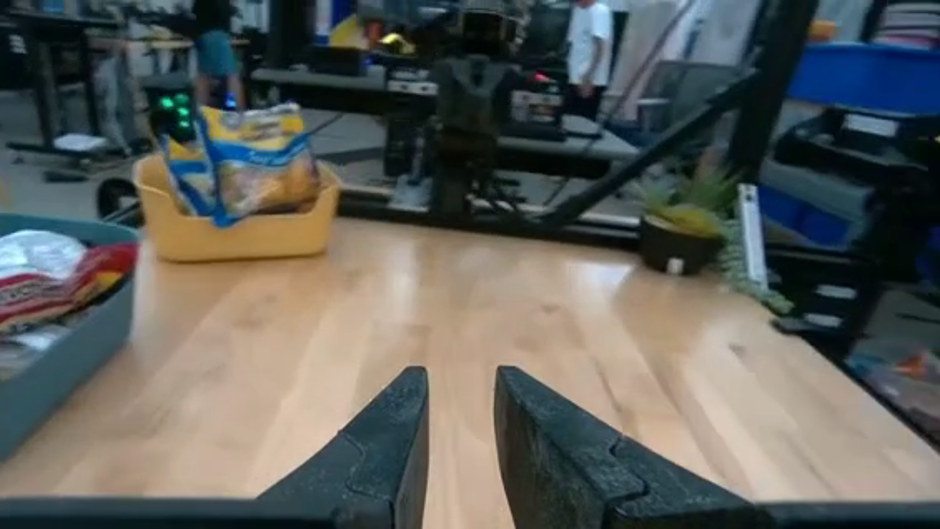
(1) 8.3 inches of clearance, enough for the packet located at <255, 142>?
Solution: yes
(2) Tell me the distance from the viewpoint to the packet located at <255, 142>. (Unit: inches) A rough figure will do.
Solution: Around 20 inches.
